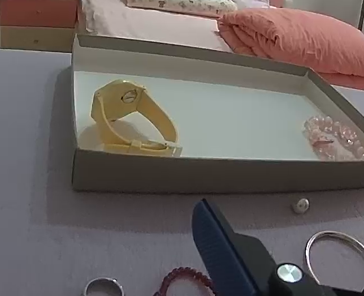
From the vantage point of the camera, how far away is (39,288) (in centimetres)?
15.8

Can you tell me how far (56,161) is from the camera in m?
0.24

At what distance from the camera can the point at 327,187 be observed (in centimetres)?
29.3

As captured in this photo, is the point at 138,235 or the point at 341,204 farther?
the point at 341,204

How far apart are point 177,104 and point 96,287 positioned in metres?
0.22

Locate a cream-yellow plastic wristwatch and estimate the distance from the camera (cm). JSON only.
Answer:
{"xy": [132, 116], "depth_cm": 31.0}

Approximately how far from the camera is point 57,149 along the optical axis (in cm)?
24.9

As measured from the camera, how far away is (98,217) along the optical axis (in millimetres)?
210

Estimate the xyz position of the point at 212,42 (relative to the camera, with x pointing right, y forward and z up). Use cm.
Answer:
(15.2, 151.7, 46.6)

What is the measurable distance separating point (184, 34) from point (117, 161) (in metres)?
1.40

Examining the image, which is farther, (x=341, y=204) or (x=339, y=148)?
(x=339, y=148)

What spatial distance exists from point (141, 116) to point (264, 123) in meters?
0.14

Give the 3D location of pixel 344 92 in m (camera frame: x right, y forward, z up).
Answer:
(0.281, 0.540, 0.084)

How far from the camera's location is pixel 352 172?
0.950 feet

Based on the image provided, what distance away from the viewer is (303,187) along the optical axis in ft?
0.92

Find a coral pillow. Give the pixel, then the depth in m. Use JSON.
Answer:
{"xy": [304, 40], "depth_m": 1.252}

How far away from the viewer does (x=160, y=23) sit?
154.8 centimetres

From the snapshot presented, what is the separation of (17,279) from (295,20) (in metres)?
1.44

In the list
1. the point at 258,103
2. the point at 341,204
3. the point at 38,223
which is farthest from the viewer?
the point at 258,103
